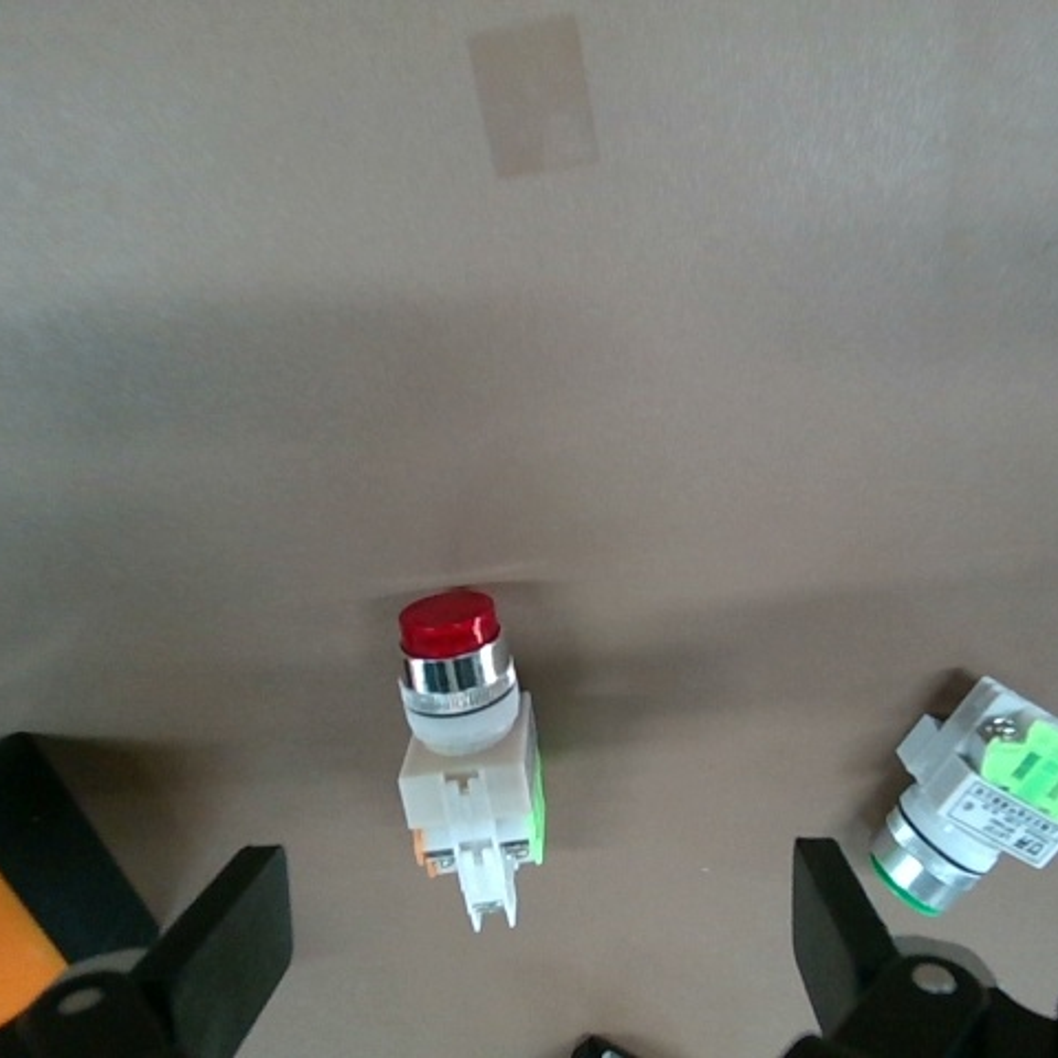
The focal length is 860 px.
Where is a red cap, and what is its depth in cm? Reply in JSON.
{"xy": [452, 622], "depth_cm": 19.8}
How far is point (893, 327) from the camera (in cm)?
20.4
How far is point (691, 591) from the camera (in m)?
0.22
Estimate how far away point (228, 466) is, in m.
0.21
